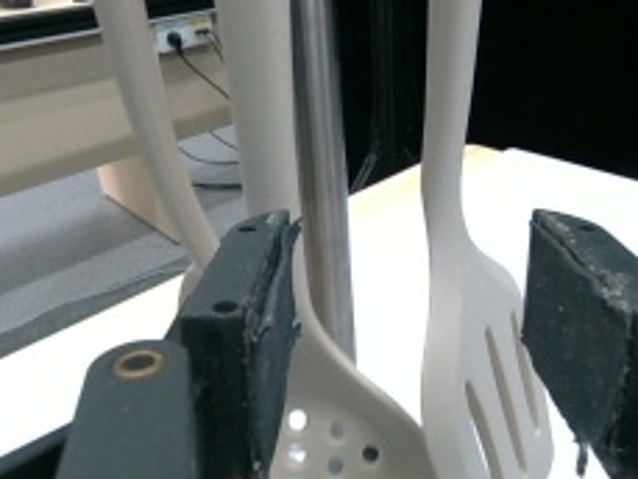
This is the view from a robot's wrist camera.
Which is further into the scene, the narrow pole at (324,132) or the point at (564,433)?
point at (564,433)
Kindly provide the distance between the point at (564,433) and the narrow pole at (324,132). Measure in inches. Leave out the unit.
10.1
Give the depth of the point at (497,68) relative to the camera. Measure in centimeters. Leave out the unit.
143.1
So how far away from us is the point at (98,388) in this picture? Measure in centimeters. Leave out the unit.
6.5
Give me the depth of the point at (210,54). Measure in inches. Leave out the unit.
67.6
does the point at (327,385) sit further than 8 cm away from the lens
Yes.
